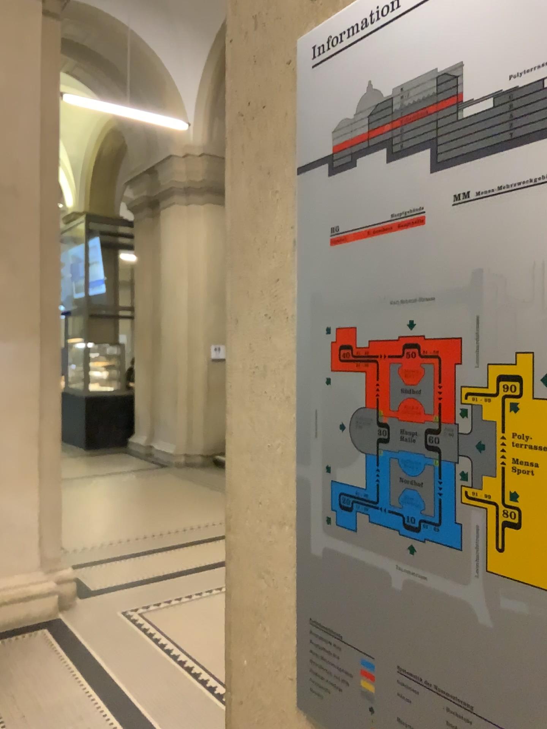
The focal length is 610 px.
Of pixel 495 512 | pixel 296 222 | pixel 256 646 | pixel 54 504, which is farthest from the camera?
pixel 54 504

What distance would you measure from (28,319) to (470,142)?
12.1ft

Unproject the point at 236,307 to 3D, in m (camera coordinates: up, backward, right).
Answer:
(0.08, -0.97, -0.06)

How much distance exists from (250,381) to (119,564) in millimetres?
4207

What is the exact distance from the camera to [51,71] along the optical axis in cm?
407

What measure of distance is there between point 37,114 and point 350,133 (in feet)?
12.5

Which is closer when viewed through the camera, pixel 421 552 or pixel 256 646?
pixel 421 552

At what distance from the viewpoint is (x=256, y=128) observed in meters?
0.92

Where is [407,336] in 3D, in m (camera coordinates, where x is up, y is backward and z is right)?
(0.02, -0.67, 0.15)

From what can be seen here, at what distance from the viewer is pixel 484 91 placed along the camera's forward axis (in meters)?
0.59

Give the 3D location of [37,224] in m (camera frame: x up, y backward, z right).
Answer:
(0.83, -3.88, -1.49)

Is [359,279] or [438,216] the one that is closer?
[438,216]

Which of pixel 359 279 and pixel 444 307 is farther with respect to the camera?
pixel 359 279

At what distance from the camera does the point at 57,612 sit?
3.88 metres

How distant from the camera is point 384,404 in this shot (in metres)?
0.69

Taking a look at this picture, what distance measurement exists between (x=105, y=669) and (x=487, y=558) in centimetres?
318

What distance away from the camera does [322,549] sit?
0.79m

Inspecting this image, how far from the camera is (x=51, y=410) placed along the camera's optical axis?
4008 mm

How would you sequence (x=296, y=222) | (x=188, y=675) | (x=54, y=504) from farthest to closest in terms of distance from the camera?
(x=54, y=504)
(x=188, y=675)
(x=296, y=222)

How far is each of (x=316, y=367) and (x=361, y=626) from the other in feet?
1.04

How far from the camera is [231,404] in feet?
3.20

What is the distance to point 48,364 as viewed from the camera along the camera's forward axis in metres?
3.98

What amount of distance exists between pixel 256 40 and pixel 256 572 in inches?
31.7
